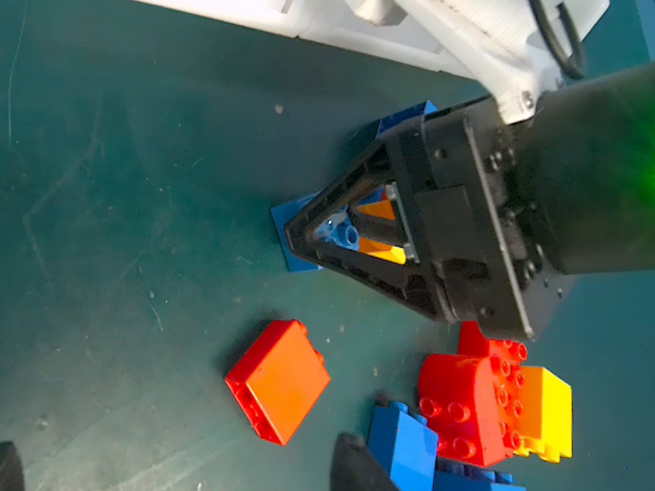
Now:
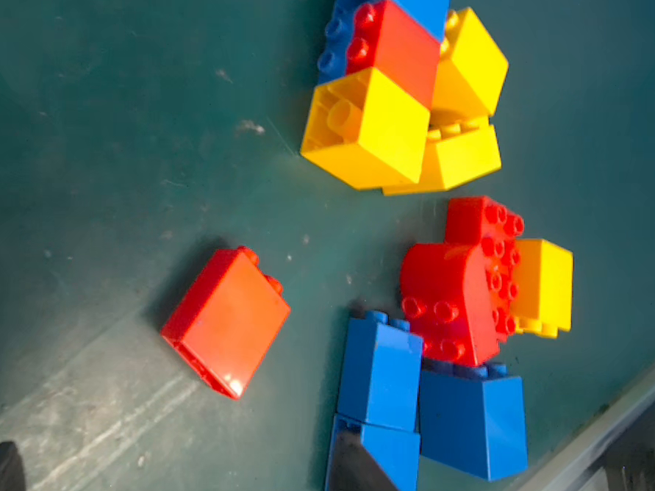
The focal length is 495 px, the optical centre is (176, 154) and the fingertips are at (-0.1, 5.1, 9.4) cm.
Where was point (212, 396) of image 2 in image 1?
[260, 445]
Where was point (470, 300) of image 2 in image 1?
[480, 405]
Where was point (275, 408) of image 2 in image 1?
[309, 470]
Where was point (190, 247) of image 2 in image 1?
[252, 314]
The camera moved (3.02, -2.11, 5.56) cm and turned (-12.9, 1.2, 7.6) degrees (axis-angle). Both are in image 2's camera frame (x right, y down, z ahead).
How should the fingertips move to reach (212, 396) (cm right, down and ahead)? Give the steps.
In image 1: (260, 445)
Lens distortion: small
With the camera's turn undone = (260, 445) rotated by (12.9, -1.2, -7.6) degrees = (269, 299)
Shift in y = 299 - 396 = -97 px
Pixels from centre = 299 - 154 = 145 px
Depth = (focal length · move down - pixels from centre · move ahead) / shift = (495 · (-2.11) - 145 · 5.56) / (-97) = (-1044.45 - 806.2) / (-97) = -1850.65 / (-97) = 19.1 cm
Right of the camera ≈ 1.4 cm
Down from the camera ≈ 8.7 cm
Offset = (right, down, depth) - fingertips = (1.4, 8.7, 19.1) - (-0.1, 5.1, 9.4) = (1.5, 3.6, 9.7) cm
If I closed now, would that point be between the fingertips? no
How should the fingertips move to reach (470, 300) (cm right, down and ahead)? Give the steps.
In image 1: (480, 405)
Lens distortion: small, but non-square pixels can throw off triangulation
Depth ≈ 21.9 cm
Right of the camera ≈ 13.1 cm
Down from the camera ≈ 6.0 cm
Offset = (right, down, depth) - fingertips = (13.1, 6.0, 21.9) - (-0.1, 5.1, 9.4) = (13.2, 0.9, 12.5) cm
If I closed now, would that point be between the fingertips? no
